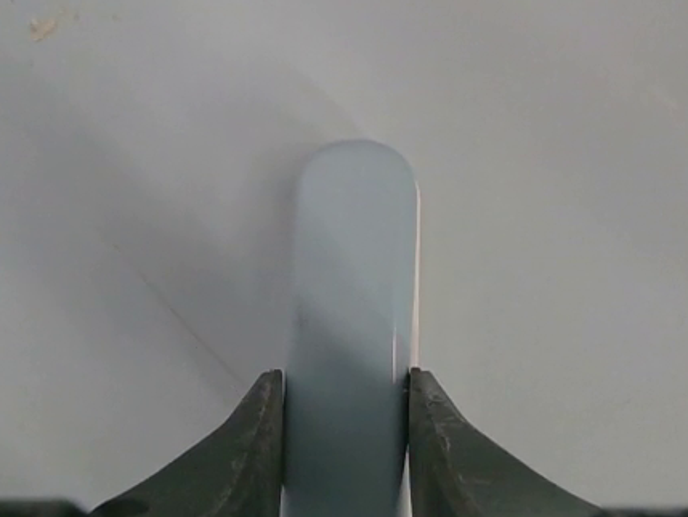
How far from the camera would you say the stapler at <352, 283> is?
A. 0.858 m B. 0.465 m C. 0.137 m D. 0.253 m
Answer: C. 0.137 m
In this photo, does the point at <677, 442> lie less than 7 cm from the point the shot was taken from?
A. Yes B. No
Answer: B. No
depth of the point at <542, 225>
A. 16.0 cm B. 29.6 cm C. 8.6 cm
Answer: A. 16.0 cm
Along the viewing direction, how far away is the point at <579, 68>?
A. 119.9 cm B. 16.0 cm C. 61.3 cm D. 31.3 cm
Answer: B. 16.0 cm
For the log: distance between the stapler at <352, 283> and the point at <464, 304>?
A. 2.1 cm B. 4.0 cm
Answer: B. 4.0 cm
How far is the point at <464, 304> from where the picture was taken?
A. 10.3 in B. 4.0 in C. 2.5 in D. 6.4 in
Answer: D. 6.4 in
